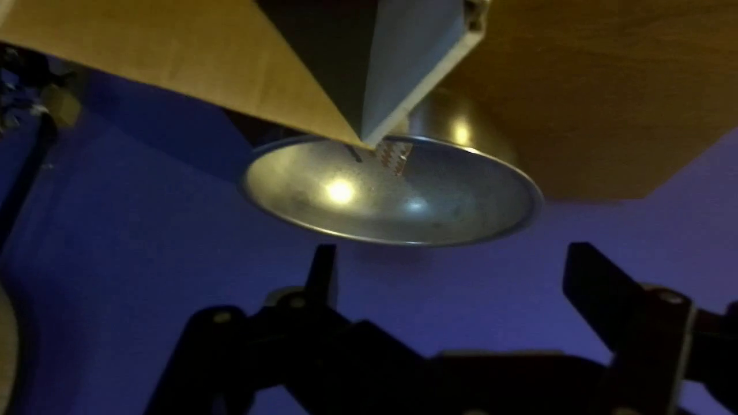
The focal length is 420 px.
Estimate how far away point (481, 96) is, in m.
0.280
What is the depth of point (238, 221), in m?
0.478
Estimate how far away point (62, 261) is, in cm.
47.7
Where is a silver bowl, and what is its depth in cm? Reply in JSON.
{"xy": [436, 191], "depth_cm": 33.3}
